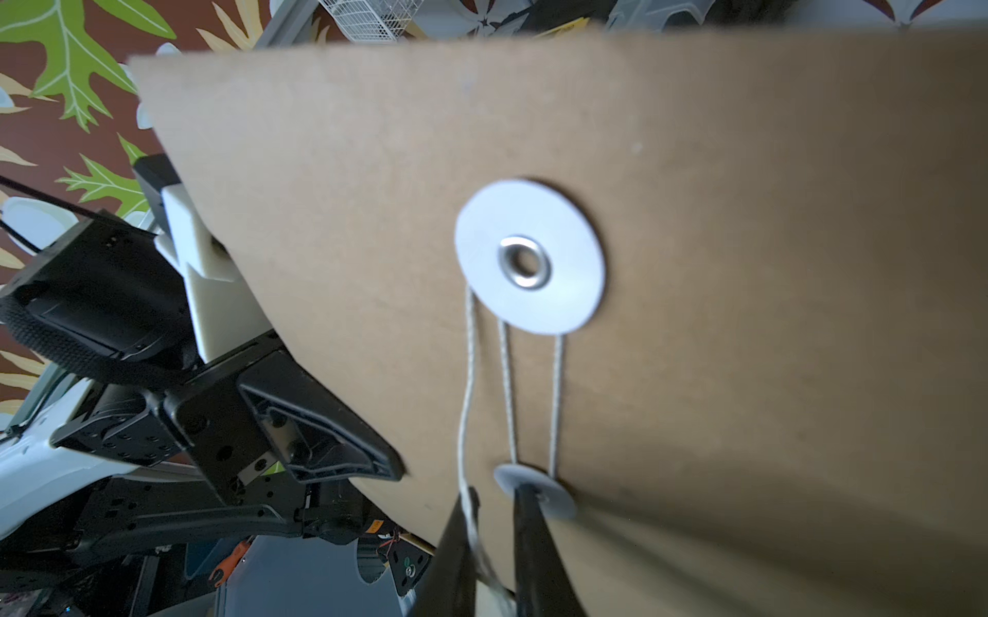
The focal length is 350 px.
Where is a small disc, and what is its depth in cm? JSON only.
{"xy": [512, 474], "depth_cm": 9.4}
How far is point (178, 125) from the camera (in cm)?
8.5
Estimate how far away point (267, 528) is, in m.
0.390
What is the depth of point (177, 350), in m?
0.202
